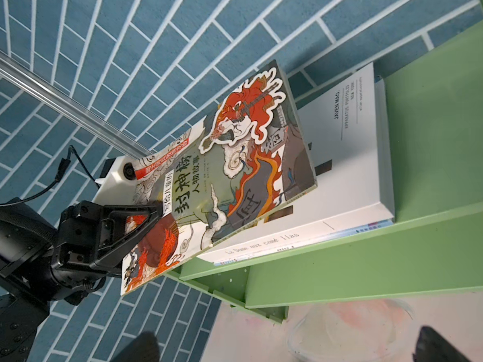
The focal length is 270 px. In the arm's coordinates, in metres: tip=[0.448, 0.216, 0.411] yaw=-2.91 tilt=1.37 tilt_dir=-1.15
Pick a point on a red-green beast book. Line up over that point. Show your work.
Red-green beast book: pixel (223, 169)
Spot straight below the gripper: below the image
Error right in the image ≈ -0.082 m
Error up in the image ≈ 0.163 m
Image right, in the arm's axes = (cos(yaw), sin(yaw)) = (cos(-2.91), sin(-2.91)) = (-0.973, -0.230)
Image up, in the arm's axes = (-sin(yaw), cos(yaw)) = (0.230, -0.973)
Move = error right × image right + error up × image up = -0.082 × (-0.973, -0.230) + 0.163 × (0.230, -0.973) = (0.117, -0.140) m
Goal = tip + move = (0.448, 0.216) + (0.117, -0.140) = (0.565, 0.076) m
Length of the move = √(0.117² + (-0.140)²) = 0.182 m
Lined up before moving (within 0.02 m)? 0.182 ≥ 0.02, so no
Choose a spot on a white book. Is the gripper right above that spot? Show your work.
White book: pixel (349, 151)
Spot straight below the gripper: below the image
Error right in the image ≈ 0.013 m
Error up in the image ≈ 0.178 m
Image right, in the arm's axes = (cos(yaw), sin(yaw)) = (cos(-2.91), sin(-2.91)) = (-0.973, -0.230)
Image up, in the arm's axes = (-sin(yaw), cos(yaw)) = (0.230, -0.973)
Move = error right × image right + error up × image up = 0.013 × (-0.973, -0.230) + 0.178 × (0.230, -0.973) = (0.028, -0.176) m
Goal = tip + move = (0.448, 0.216) + (0.028, -0.176) = (0.476, 0.040) m
Length of the move = √(0.028² + (-0.176)²) = 0.178 m
Lined up (within 0.02 m)? 0.178 ≥ 0.02, so no
